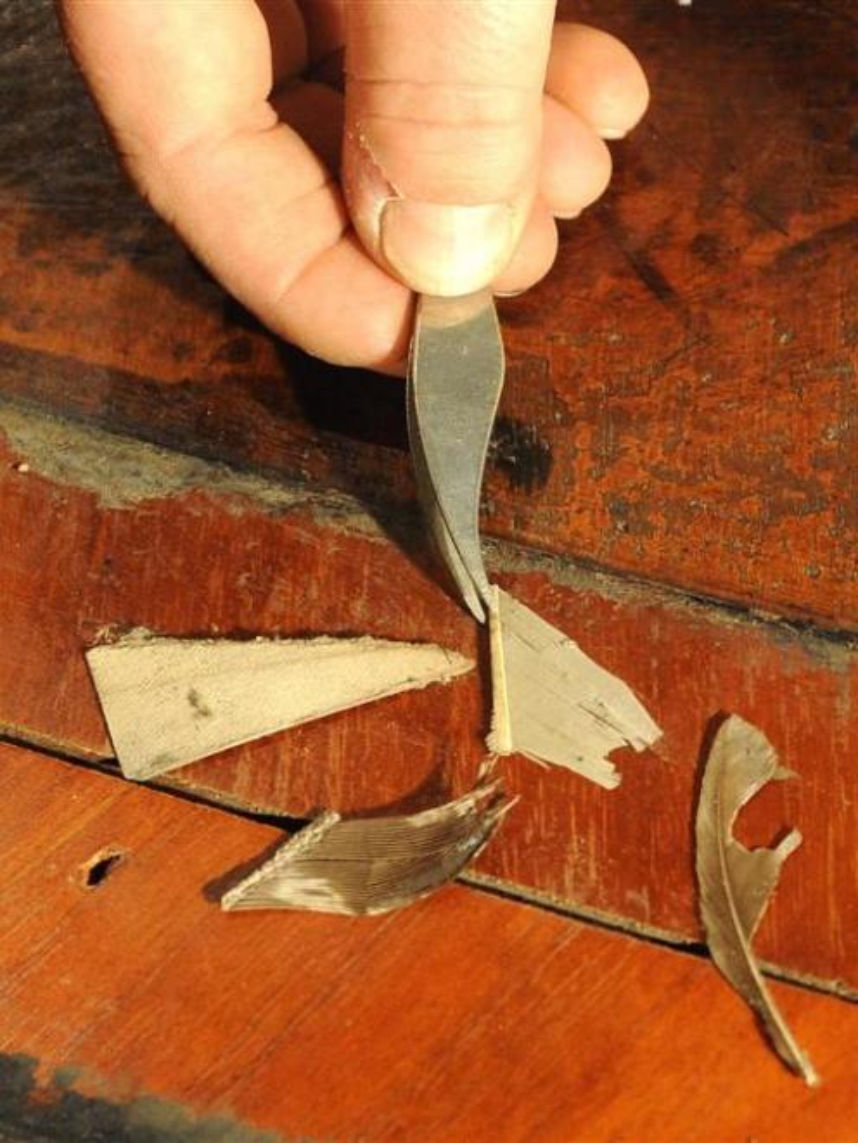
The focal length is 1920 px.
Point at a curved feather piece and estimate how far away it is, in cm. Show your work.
Location: (741, 874)
Edge pixels: (727, 721), (806, 1081)
Size in the image = √((806 − 727)² + (1081 − 721)²) = 369 px
True size ≈ 4.2 cm
Depth = focal length × true size ÷ size in the image = 1920 × 4.2 ÷ 369 = 21.9 cm
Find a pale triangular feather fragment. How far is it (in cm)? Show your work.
Location: (243, 690)
Edge pixels: (104, 708), (467, 659)
Size in the image = √((467 − 104)² + (708 − 659)²) = 366 px
True size ≈ 4.5 cm
Depth = focal length × true size ÷ size in the image = 1920 × 4.5 ÷ 366 = 23.6 cm
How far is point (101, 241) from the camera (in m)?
0.27
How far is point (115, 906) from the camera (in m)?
0.22
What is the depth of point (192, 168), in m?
0.25
